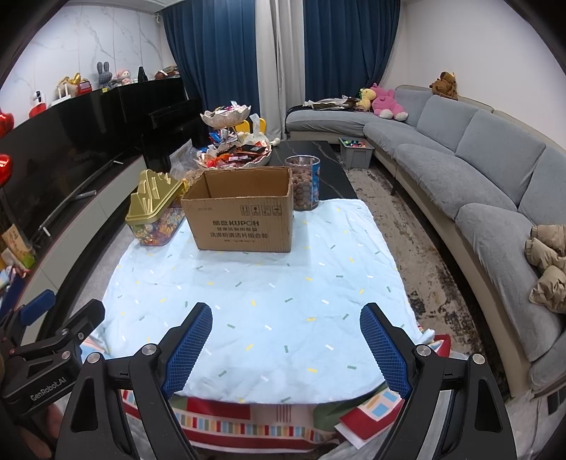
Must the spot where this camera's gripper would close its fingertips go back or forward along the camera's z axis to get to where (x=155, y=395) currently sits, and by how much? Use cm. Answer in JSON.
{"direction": "back", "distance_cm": 8.0}

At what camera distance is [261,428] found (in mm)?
320

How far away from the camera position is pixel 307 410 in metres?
0.331

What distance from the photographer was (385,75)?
2.017 m

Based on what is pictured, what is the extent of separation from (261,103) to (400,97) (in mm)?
1694

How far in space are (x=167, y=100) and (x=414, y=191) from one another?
2703 mm

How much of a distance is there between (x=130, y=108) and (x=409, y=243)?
2437 mm

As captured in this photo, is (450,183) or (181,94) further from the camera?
(181,94)

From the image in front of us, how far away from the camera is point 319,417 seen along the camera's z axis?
0.295m

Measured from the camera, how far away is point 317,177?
0.579m

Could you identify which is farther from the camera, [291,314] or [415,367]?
[291,314]

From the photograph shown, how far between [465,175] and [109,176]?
2359 millimetres

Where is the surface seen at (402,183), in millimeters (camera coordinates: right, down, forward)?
(769, -400, 1257)

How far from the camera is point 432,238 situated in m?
1.083

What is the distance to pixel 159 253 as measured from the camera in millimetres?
516

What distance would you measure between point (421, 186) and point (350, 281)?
85.5cm

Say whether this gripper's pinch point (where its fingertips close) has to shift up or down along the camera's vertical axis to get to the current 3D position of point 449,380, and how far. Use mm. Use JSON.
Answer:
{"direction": "down", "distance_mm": 18}

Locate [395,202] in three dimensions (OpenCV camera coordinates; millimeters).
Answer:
(763, -287, 1376)

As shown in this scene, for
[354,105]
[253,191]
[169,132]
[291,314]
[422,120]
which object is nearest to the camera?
[291,314]

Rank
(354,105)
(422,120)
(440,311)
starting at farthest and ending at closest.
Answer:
1. (354,105)
2. (422,120)
3. (440,311)

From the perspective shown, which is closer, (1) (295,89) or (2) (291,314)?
(2) (291,314)

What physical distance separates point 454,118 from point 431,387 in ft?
6.700

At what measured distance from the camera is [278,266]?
0.470m

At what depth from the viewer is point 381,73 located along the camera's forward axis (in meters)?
1.984

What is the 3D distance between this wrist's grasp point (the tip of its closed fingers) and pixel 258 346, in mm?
253

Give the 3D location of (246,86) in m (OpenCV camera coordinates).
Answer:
(-0.484, -1.910, 2.115)

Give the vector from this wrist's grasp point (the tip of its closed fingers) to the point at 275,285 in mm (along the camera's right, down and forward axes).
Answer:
(-22, 47, 304)
